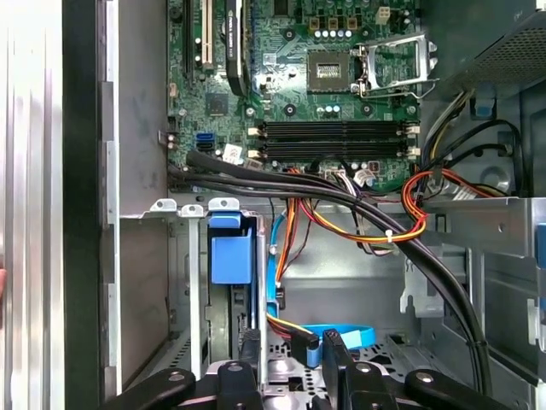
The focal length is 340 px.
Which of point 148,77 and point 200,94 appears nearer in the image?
point 148,77

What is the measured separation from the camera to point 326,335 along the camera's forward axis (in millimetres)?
151

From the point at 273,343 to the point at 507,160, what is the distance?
292mm

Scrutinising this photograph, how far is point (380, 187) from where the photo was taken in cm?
32.7

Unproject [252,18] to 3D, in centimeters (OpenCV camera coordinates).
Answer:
(-2.1, -18.8, 33.1)

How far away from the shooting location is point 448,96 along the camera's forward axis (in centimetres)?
32.9

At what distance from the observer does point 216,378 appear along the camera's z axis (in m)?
0.109

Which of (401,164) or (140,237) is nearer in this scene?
(140,237)

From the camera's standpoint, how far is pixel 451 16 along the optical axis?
27.6 cm

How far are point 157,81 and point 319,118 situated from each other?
0.154 metres

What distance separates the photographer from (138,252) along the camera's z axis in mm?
264

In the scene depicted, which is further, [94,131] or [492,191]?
[492,191]

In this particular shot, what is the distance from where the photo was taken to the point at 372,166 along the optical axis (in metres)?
0.322

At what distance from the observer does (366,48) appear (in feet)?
1.063

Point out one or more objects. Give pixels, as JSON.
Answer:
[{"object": "blue data cable", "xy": [367, 335]}]

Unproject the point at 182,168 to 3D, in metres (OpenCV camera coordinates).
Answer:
(-0.089, -0.039, 0.328)

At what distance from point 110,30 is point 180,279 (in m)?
0.234

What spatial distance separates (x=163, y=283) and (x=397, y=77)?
30.2 cm
